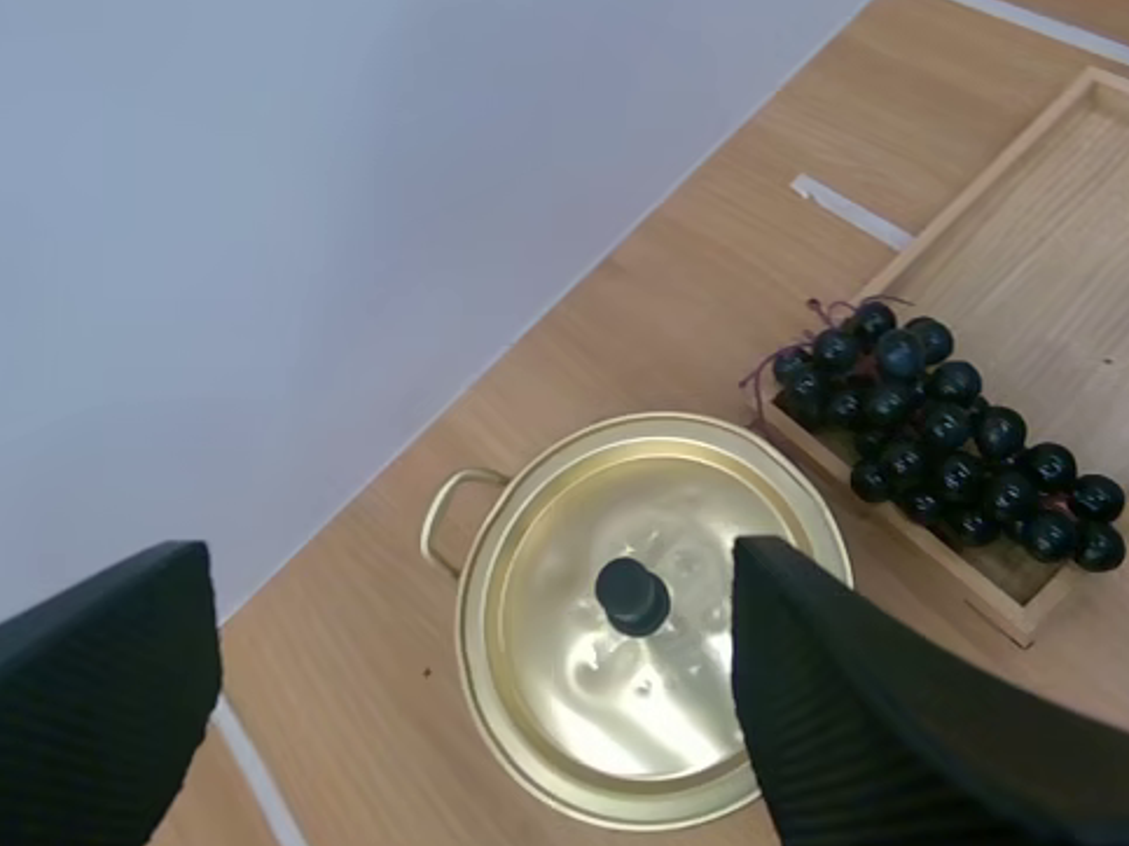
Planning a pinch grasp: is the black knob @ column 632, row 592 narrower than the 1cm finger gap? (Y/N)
N.
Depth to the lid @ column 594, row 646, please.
37.4cm.
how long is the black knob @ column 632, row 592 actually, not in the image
3.4cm.
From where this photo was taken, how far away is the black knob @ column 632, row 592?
35.4cm.
